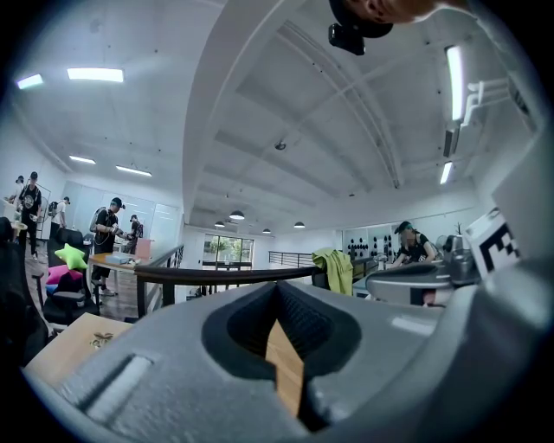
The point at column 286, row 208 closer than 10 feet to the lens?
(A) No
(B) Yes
(A)
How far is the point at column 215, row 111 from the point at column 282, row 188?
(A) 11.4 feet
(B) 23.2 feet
(A)
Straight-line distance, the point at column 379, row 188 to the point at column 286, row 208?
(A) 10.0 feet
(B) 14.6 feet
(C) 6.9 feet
(B)
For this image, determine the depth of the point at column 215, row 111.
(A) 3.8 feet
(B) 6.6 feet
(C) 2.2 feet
(B)
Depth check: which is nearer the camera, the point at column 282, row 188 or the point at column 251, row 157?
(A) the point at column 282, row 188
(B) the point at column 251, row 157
(B)
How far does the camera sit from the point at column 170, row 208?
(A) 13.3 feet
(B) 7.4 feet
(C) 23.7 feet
(A)
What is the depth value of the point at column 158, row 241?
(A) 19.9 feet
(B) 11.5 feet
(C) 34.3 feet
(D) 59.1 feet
(B)
